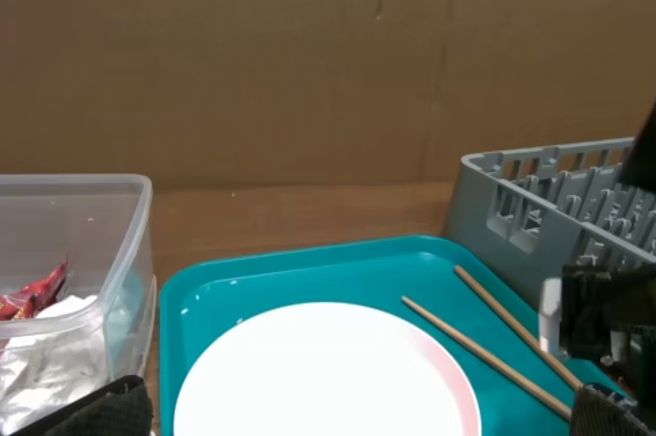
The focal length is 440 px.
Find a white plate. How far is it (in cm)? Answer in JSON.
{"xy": [327, 398], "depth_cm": 29.9}
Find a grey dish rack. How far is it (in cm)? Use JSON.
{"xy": [546, 214], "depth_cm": 38.3}
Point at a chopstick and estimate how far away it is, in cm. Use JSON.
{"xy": [447, 329], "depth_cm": 36.8}
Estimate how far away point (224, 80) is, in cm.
53.0
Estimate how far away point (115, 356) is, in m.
0.25
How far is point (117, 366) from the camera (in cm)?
25.1
